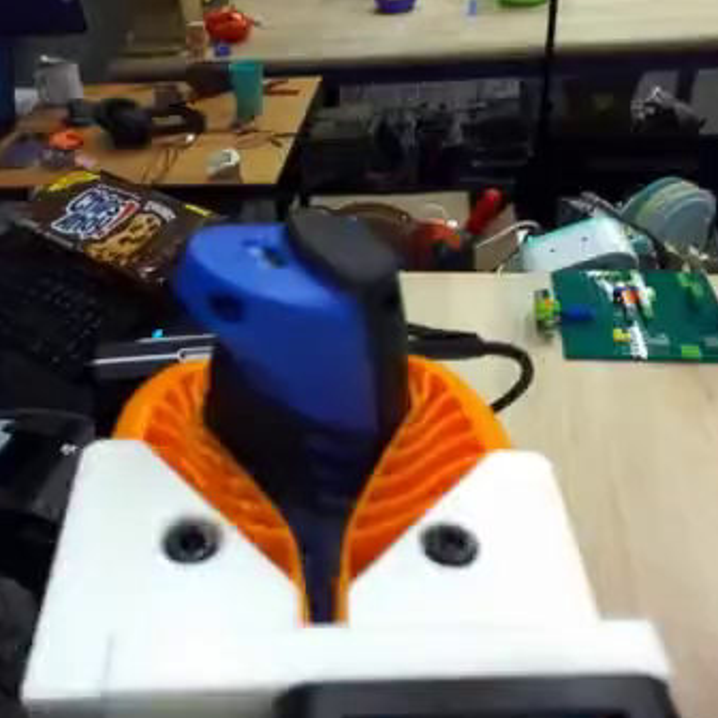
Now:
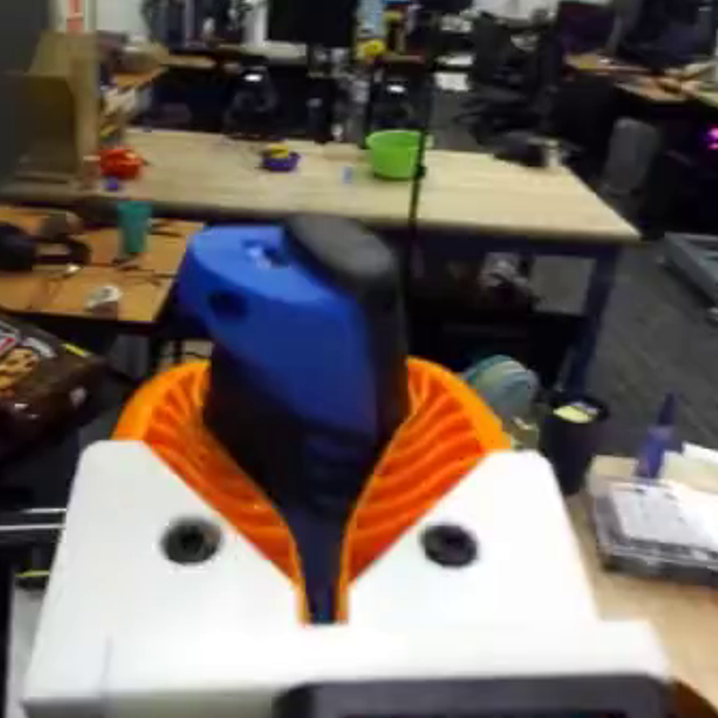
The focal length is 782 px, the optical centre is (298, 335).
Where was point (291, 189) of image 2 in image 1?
[410, 30]
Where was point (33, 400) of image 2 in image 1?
[159, 264]
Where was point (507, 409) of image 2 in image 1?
[675, 239]
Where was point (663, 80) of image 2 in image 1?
out of view
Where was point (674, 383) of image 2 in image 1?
out of view
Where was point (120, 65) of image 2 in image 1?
out of view
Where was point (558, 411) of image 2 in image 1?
out of view
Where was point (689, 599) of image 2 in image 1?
out of view
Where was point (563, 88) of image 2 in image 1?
out of view
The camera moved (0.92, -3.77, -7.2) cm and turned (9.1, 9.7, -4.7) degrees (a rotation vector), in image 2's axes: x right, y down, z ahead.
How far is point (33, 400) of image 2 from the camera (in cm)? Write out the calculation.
Match in image 1: (159, 264)
Lens distortion: small
Without the rotation = (159, 264) rotated by (-9.1, -9.7, 4.7) degrees = (19, 371)
Disparity in y = 371 − 400 = -29 px
Pixels from centre = 371 − 335 = 36 px
Depth = (focal length × move down − pixels from centre × move ahead) ÷ disparity = (782 × (-3.77) − 36 × (-7.2)) ÷ (-29) = (-2948.14 − (-259.2)) ÷ (-29) = -2688.94 ÷ (-29) = 92.7 cm
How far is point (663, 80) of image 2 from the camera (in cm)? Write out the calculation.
Match in image 1: out of view, so can't triangulate
Depth ≈ 548.7 cm
